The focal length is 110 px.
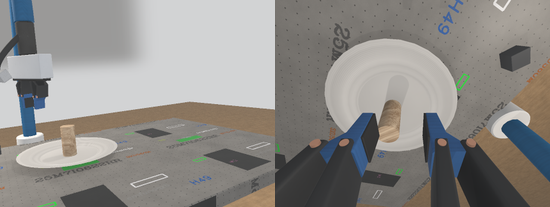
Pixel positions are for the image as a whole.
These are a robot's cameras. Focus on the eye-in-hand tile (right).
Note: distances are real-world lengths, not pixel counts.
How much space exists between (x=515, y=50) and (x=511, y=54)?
12 mm

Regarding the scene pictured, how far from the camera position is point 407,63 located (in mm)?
198

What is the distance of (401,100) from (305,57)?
0.181 metres

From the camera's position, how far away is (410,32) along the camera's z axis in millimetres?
183

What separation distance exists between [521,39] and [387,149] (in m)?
0.360

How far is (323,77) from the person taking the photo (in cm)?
21.5

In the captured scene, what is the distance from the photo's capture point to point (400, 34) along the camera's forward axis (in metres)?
0.184

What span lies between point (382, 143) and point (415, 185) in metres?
0.287

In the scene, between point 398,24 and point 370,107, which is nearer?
point 398,24

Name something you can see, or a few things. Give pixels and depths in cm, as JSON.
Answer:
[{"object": "block", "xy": [515, 57], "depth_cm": 18.4}, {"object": "cylinder", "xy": [390, 121], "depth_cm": 18.2}, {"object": "plate", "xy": [387, 80], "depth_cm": 21.9}]

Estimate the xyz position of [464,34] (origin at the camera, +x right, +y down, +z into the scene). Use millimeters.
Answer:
(87, -114, 188)

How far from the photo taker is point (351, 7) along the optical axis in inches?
6.46

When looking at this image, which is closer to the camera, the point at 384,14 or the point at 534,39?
the point at 384,14

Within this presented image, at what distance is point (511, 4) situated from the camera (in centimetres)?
17.0

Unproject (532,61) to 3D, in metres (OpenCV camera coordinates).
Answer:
(0.228, -0.080, 0.217)

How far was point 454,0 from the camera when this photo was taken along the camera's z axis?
16.5 cm

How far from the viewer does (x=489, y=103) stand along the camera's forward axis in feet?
0.859

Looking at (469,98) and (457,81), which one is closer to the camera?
(457,81)
